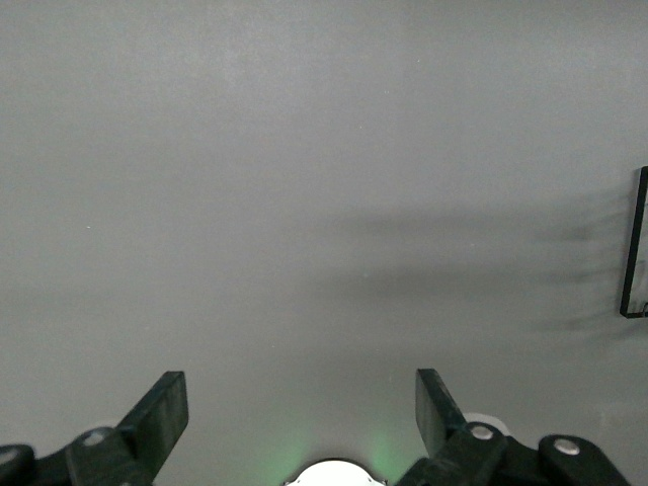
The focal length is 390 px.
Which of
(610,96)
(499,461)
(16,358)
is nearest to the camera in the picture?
(499,461)

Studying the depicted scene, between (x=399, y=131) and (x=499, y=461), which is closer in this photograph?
(x=499, y=461)

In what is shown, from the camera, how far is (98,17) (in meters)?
0.469

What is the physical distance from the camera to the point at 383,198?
53.7 centimetres

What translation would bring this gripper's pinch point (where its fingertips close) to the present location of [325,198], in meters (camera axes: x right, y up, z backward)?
(0.008, 0.128, -0.373)

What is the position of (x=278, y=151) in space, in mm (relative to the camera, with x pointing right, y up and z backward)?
(-64, 127, -518)

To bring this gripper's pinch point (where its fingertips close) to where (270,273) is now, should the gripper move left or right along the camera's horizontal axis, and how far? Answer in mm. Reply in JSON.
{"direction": "left", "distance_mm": 72}

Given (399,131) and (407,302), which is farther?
(407,302)

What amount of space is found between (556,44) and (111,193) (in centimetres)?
60.6

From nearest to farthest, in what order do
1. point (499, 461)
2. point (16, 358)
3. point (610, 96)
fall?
point (499, 461), point (610, 96), point (16, 358)

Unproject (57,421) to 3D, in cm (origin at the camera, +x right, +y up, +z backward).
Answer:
(-45.4, -29.4, -65.5)

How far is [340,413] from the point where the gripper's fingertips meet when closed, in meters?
0.530

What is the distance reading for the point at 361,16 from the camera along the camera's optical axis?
468mm

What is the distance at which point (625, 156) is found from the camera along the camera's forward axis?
518mm

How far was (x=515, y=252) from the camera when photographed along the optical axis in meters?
0.561

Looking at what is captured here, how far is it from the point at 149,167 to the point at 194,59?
0.500 ft

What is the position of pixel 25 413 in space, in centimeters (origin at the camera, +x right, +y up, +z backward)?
(-50.3, -27.7, -65.0)

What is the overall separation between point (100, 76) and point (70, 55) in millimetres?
41

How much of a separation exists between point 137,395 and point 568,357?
69.7cm

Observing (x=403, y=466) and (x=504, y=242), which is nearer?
(x=504, y=242)

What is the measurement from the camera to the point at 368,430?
659mm

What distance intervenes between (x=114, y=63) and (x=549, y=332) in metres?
0.716

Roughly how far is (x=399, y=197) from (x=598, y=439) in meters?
0.554

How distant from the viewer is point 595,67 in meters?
0.485

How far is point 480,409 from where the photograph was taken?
64.5 centimetres

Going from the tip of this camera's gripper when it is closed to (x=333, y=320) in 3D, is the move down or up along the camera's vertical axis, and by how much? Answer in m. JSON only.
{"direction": "down", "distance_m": 0.048}

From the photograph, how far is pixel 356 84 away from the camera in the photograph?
0.492 m
